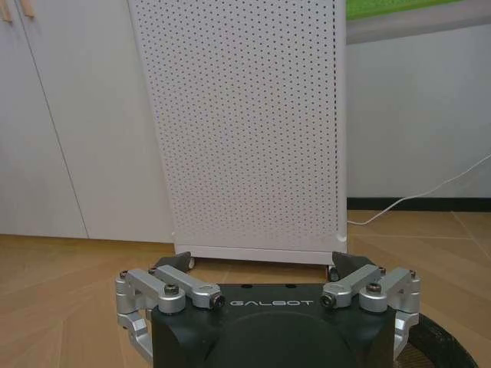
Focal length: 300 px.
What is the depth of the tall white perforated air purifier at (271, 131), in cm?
86.3
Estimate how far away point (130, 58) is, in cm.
90.7
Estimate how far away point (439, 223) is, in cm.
117.2
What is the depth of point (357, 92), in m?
1.21
